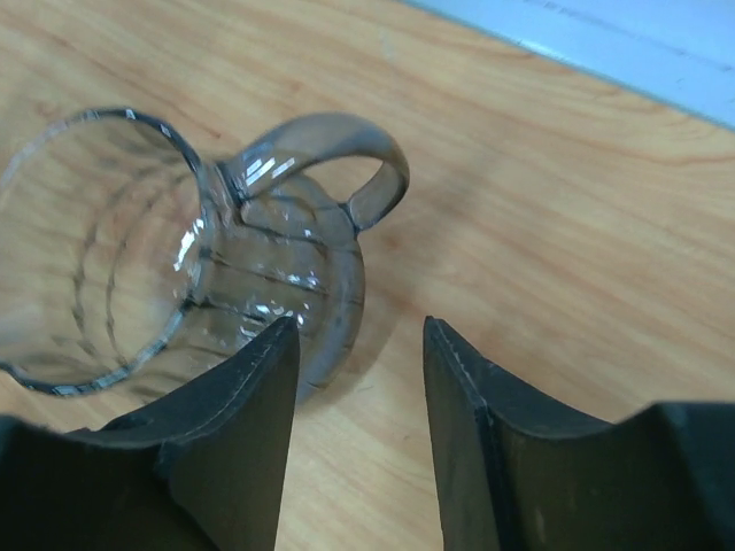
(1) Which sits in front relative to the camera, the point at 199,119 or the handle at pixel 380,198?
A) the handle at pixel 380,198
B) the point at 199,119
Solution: A
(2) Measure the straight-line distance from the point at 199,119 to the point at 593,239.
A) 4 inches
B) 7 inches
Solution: B
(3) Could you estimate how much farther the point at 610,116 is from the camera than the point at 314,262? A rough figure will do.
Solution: 1 inch.
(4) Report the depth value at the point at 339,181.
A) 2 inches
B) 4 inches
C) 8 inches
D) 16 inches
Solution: C
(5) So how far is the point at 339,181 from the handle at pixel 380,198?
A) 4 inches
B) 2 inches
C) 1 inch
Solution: B
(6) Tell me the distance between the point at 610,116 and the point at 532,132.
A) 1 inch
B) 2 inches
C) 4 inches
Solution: A
